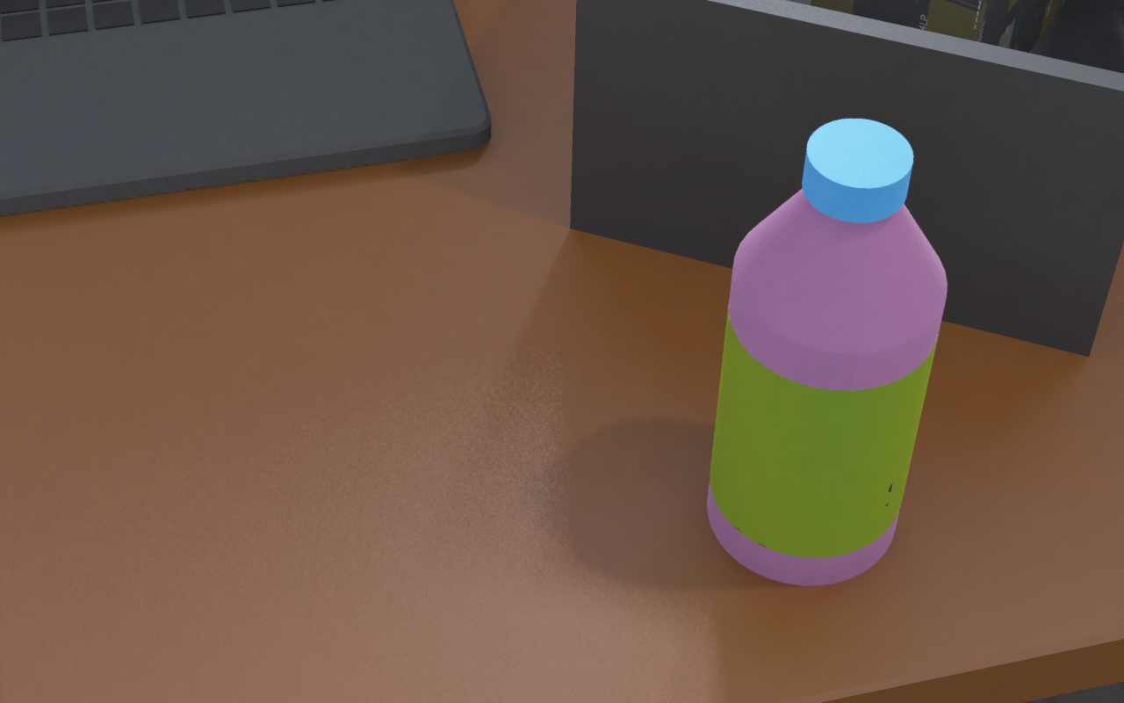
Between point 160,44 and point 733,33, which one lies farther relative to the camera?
point 160,44

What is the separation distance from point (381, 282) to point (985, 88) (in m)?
0.23

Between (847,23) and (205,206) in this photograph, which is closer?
(847,23)

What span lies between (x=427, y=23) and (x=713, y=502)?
27.8 cm

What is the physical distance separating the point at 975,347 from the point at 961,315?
13 millimetres

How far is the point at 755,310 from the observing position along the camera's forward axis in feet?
1.94

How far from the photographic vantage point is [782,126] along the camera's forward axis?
0.71 meters

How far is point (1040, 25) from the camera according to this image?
2.789 ft

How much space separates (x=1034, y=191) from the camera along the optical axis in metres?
0.69

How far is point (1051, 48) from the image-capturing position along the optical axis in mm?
855

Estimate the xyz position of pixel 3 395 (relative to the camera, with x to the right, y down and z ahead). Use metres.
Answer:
(-0.198, 0.016, 0.712)

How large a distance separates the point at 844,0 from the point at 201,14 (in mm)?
268

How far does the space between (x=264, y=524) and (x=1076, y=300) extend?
0.971 feet

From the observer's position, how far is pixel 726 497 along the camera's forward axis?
2.146 feet

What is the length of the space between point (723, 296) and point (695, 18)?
115 millimetres

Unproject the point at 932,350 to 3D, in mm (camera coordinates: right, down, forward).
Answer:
(111, 0, 604)

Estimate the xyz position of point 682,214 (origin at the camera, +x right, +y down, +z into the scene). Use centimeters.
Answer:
(4.5, -5.1, 75.2)

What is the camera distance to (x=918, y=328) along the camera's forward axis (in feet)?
1.92

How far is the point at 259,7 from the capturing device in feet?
2.78

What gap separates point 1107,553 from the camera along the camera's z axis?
672mm
